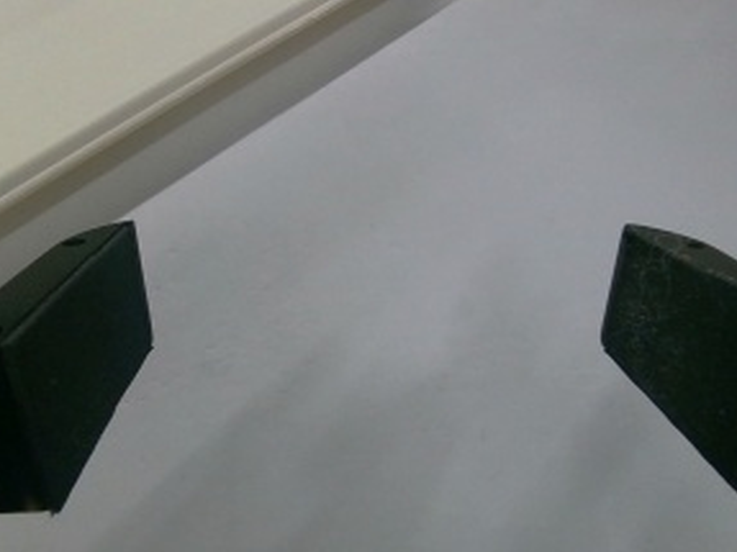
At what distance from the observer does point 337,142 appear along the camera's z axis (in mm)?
175

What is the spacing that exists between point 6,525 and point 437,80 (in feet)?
0.57

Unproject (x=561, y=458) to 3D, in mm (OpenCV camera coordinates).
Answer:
(42, 40, 125)

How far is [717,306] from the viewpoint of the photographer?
73 mm

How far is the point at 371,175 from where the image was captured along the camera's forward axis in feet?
0.55

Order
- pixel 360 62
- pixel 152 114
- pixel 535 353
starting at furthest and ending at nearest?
pixel 360 62 → pixel 152 114 → pixel 535 353

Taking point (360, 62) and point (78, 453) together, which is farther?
point (360, 62)

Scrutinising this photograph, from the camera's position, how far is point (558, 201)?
0.16m

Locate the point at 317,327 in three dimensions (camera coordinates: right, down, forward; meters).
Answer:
(-0.013, 0.013, 0.141)

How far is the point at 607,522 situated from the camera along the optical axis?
0.387 feet

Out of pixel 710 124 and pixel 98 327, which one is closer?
pixel 98 327

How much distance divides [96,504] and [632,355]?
111mm

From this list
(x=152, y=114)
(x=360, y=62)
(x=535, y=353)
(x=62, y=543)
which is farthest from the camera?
(x=360, y=62)

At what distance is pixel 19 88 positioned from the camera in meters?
0.19

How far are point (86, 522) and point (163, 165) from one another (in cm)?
10.2

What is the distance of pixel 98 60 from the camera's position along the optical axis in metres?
0.20

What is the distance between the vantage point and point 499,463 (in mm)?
124

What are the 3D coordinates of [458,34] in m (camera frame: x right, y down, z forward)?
(0.033, -0.088, 0.203)

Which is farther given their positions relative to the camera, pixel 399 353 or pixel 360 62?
pixel 360 62

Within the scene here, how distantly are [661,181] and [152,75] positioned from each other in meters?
0.17

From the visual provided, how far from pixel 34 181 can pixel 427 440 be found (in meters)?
0.12

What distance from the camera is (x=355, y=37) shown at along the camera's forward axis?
20.2cm
